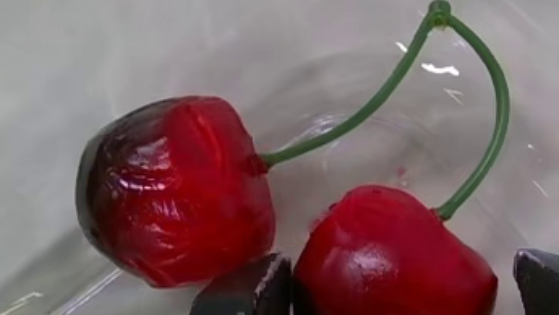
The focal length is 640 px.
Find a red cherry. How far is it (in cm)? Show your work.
Location: (174, 202)
Edge pixels: (83, 230), (260, 159)
Size in pixels = √((260 - 83)² + (230 - 159)²) = 191 px
True size ≈ 3.0 cm
Distance from the camera = focal length × true size / size in pixels = 640 × 3.0 / 191 = 10.1 cm
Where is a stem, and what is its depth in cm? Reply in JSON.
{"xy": [436, 17], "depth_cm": 12.1}
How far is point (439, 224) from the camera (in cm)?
10.4
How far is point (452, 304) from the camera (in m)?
0.092
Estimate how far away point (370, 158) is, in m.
0.115
